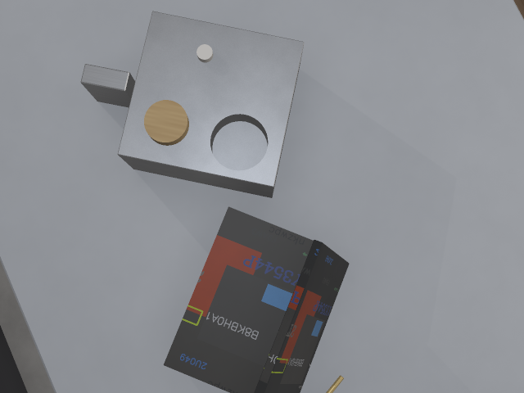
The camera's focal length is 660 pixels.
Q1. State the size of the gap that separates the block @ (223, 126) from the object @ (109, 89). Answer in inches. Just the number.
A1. 0.3

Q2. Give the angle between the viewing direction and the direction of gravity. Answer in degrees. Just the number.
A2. 8

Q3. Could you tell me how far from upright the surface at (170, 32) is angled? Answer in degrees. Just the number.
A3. 90

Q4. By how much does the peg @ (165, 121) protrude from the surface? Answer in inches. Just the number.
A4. 0.4

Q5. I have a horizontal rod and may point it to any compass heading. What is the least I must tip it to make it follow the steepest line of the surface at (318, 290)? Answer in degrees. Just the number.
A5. 69

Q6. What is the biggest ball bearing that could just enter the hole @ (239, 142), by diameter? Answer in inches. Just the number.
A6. 1.8

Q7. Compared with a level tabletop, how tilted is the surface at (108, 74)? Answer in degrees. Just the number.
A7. 1

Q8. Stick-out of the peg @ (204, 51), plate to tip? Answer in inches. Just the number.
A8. 0.3

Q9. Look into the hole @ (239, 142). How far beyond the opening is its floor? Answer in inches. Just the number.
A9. 0.9

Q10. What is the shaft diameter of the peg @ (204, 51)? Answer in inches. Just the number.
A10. 0.5

